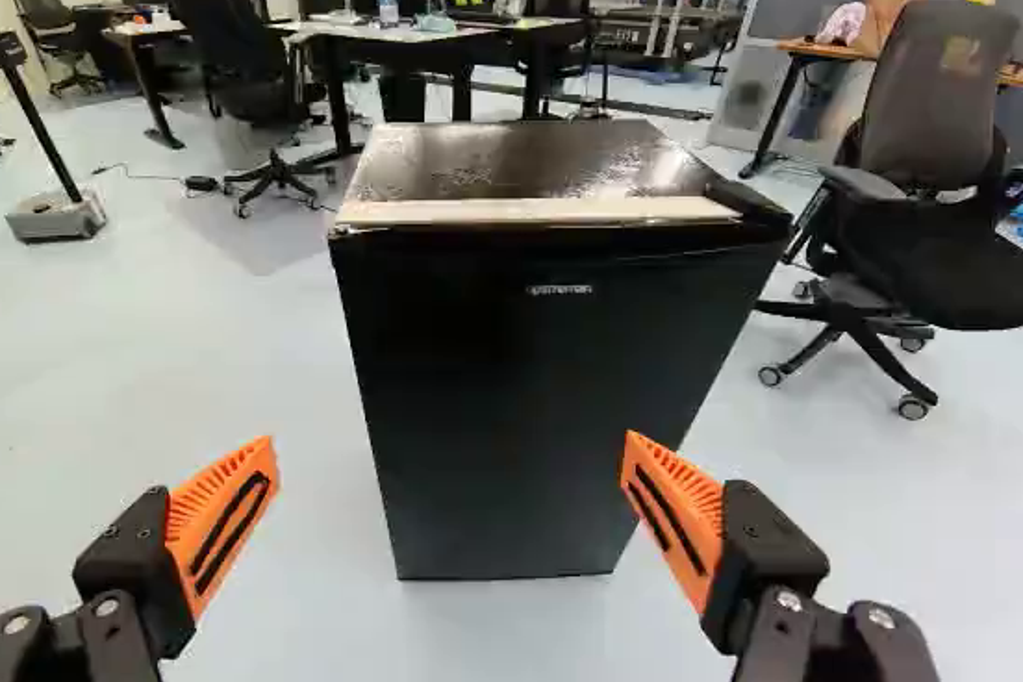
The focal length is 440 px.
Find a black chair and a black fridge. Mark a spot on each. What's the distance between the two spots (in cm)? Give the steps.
Black chair: pixel (219, 17), depth ≈ 171.7 cm
Black fridge: pixel (553, 408), depth ≈ 59.9 cm
Gap across the image ≈ 174.1 cm
Depth gap = 171.7 - 59.9 = 111.8 cm
Distance = sqrt(gap across the image^2 + depth gap^2) = sqrt(174.1^2 + 111.8^2) = 206.9 cm
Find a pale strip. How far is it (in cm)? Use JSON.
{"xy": [534, 212], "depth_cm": 47.5}
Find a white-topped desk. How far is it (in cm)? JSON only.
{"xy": [479, 37], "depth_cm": 178.9}
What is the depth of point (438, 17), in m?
2.015
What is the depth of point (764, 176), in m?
2.821
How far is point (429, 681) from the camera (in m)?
0.809
